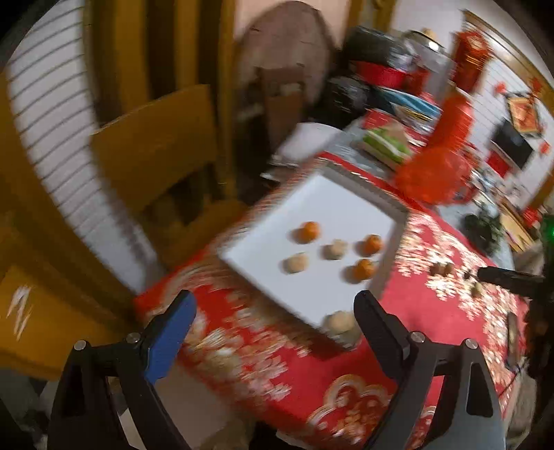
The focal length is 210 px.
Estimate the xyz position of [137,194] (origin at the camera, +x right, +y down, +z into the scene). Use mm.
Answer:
(-379, -106, 490)

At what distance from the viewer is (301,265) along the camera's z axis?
0.306 metres

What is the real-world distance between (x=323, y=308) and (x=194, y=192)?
2.344 feet

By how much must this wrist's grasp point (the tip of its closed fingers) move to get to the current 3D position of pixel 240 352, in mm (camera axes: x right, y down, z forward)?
(-44, 117, 105)

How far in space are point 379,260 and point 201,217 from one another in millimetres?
615

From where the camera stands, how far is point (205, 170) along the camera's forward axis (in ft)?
2.638

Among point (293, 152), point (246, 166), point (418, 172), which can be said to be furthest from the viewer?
point (246, 166)

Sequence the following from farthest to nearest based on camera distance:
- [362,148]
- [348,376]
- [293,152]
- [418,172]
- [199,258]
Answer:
[293,152]
[362,148]
[418,172]
[199,258]
[348,376]

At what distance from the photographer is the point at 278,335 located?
254 mm

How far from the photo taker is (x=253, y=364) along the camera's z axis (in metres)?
0.228

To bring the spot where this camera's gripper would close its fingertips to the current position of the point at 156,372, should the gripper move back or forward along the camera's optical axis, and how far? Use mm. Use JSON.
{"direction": "back", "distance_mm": 69}

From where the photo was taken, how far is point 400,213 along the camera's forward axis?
40.3cm

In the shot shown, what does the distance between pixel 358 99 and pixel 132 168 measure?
1.040m

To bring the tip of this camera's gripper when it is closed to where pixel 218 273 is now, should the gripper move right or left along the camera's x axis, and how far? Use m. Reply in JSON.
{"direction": "left", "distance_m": 0.083}

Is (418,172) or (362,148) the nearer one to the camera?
(418,172)

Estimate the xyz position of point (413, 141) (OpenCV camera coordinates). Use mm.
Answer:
(618, -407, 738)

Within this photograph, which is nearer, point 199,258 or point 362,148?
point 199,258

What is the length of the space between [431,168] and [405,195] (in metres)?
0.103

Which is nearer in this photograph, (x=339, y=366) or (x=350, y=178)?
(x=339, y=366)

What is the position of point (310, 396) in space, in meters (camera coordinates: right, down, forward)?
(0.043, 0.206, 0.206)

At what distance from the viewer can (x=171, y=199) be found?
737 mm

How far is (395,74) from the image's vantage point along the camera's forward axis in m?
0.964

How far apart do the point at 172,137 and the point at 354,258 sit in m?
0.557

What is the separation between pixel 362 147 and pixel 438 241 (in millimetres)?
365

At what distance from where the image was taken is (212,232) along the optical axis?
0.707 m

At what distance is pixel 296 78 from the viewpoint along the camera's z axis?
80.8 centimetres

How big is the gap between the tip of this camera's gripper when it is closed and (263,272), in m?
0.179
